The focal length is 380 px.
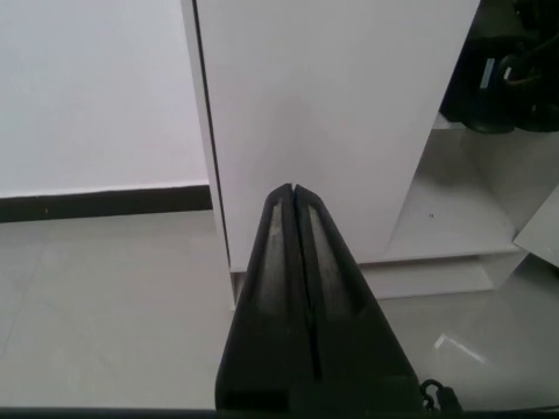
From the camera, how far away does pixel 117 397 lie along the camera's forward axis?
1.609 ft

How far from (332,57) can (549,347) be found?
55.7 cm

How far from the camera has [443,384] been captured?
0.533 m

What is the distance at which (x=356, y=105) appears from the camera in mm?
327

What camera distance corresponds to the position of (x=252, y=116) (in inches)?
12.62

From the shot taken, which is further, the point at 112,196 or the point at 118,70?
the point at 112,196

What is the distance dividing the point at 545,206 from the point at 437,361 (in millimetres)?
256

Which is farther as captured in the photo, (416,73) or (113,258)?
(113,258)

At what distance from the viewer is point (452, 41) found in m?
0.296

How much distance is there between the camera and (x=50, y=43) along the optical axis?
464 mm

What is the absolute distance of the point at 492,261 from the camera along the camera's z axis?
612mm

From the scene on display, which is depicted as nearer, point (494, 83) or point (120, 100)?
point (494, 83)

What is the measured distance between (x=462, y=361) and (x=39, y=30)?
0.722m

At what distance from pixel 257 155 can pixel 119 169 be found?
35.4cm

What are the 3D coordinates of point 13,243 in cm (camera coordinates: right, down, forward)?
(-46.3, 6.0, 63.0)

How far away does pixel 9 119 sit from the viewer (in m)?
0.527

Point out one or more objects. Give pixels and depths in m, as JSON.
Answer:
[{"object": "pale tiled floor", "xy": [65, 314], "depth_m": 0.559}]

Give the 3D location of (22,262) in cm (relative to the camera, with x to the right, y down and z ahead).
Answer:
(-43.2, 8.9, 60.9)
